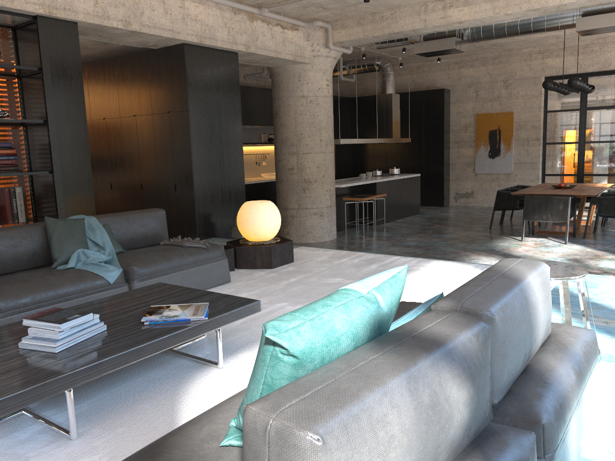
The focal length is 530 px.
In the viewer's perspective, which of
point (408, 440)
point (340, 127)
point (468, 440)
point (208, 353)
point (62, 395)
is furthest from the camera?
point (340, 127)

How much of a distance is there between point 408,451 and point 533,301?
1.01 meters

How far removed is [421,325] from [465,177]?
13.1 m

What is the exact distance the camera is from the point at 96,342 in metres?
2.49

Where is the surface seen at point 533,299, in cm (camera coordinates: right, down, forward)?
(82, 25, 193)

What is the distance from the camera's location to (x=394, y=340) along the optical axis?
4.51ft

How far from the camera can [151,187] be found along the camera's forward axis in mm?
7578

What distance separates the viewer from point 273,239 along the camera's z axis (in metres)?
5.59

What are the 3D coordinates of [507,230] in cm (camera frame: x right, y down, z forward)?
(374, -1, 994)

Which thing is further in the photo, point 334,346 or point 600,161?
point 600,161

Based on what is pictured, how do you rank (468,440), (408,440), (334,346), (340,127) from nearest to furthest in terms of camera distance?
(408,440) < (334,346) < (468,440) < (340,127)

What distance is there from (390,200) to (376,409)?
1051cm

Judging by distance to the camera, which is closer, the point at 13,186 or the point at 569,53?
the point at 13,186

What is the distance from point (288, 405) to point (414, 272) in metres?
4.04

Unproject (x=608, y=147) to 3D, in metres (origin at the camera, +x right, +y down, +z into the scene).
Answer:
(6.84, -1.89, 12.12)

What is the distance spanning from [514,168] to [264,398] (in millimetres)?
13261

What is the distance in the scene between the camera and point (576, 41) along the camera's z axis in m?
11.9

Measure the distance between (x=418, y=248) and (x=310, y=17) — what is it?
4016mm

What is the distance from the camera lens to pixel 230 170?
7612 millimetres

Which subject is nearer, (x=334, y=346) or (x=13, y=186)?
(x=334, y=346)

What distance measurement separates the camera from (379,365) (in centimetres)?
122

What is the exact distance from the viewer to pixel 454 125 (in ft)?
45.4

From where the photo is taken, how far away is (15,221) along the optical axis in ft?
17.8
